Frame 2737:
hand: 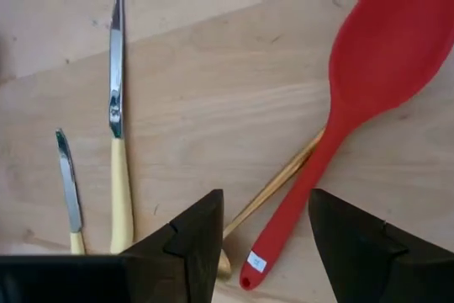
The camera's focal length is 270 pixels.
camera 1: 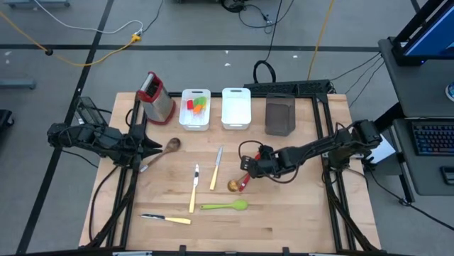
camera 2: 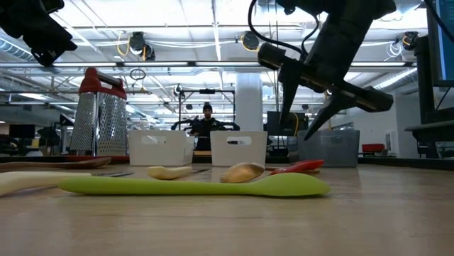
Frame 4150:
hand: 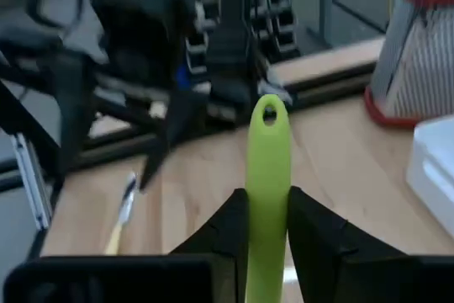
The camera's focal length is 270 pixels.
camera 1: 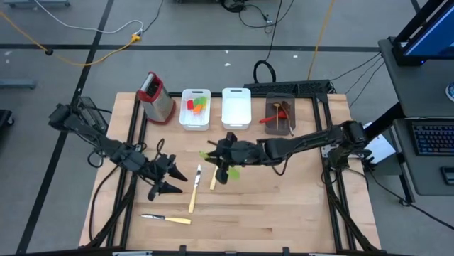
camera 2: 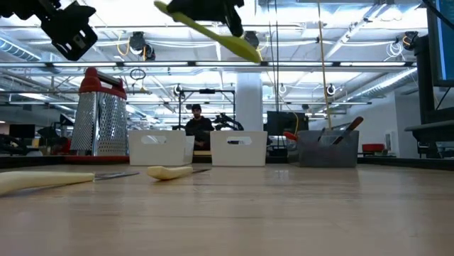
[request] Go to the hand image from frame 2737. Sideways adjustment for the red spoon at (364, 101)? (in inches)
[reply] 2.0 inches right, approximately.
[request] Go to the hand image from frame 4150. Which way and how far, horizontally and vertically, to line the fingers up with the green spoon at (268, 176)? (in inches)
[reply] 0.0 inches right and 0.5 inches up should do it.
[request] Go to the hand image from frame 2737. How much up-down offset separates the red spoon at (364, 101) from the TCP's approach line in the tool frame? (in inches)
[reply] Roughly 1.3 inches up.
